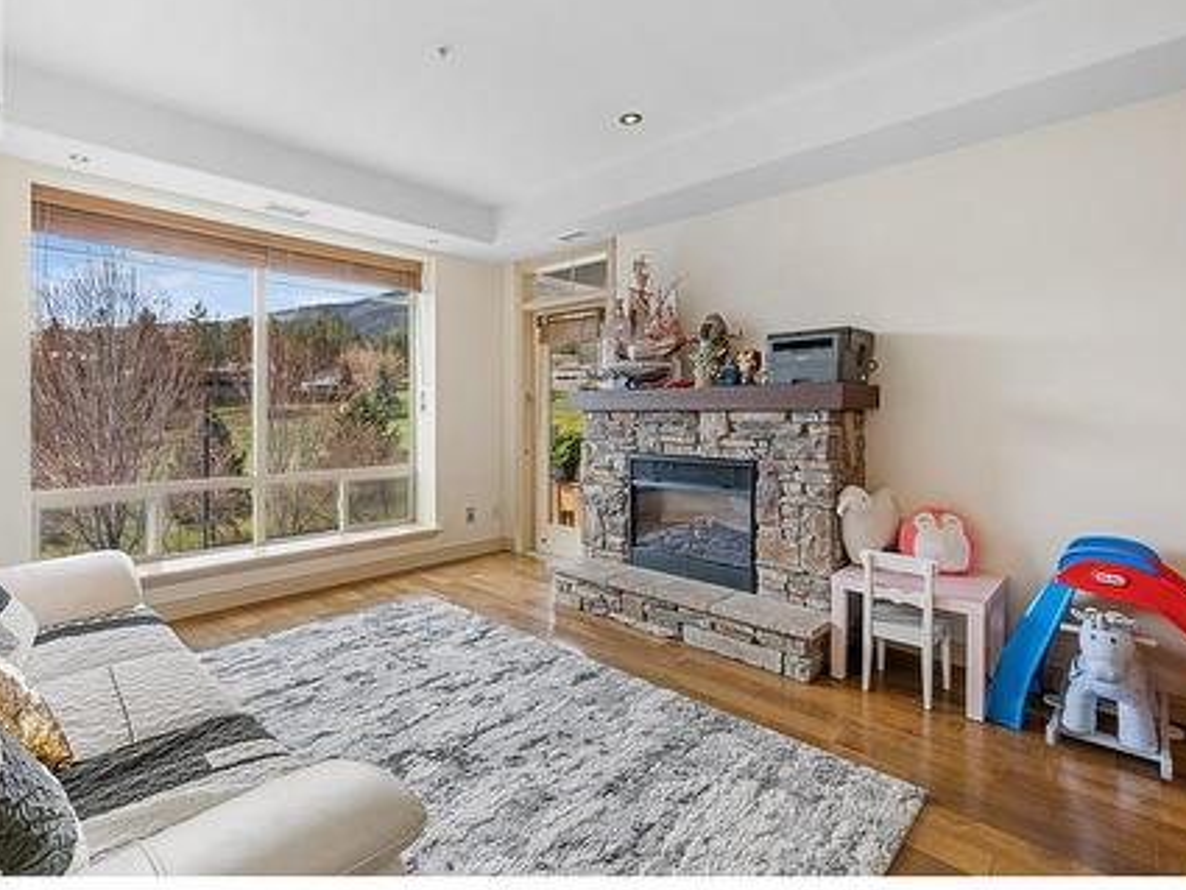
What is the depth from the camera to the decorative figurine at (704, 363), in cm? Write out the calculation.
Edges: (704, 339), (701, 388)
Physical size across the line of sight: about 28.6 cm
Size in the image = sqrt((704 - 701)^2 + (388 - 339)^2) = 49 px
Focal length: about 620 px
Depth = focal length * physical size / size in the image = 620 * 28.6 / 49 = 361.9 cm
